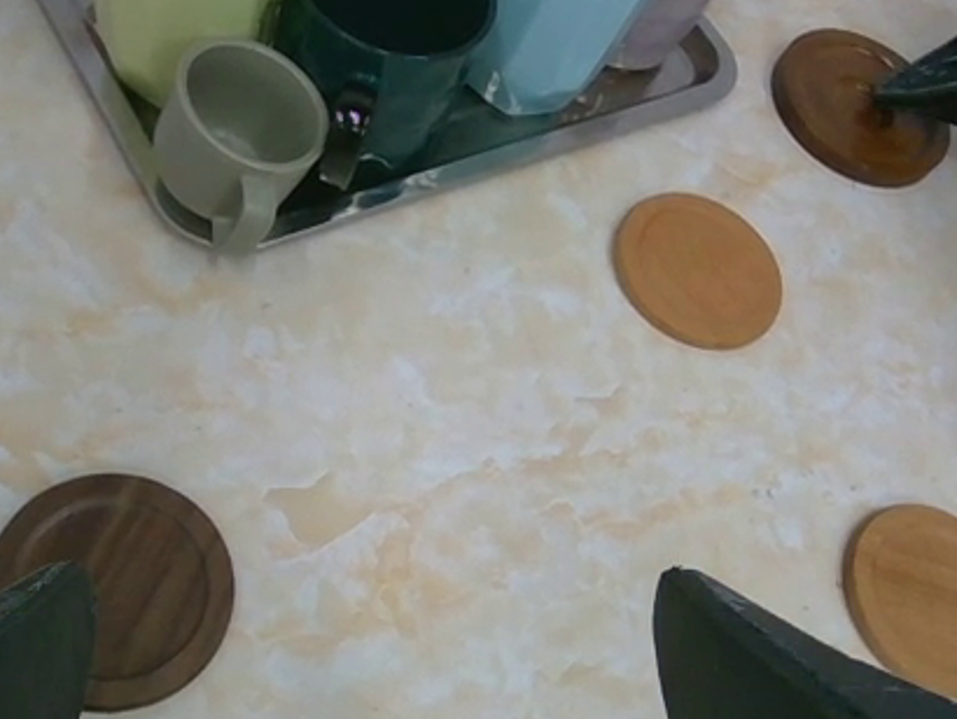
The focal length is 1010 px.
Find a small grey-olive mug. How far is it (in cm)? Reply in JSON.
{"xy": [257, 96], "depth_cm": 42.9}
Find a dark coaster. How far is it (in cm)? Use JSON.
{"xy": [113, 524], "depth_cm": 38.0}
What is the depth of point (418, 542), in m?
0.411
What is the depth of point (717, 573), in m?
0.437
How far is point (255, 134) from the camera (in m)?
0.437
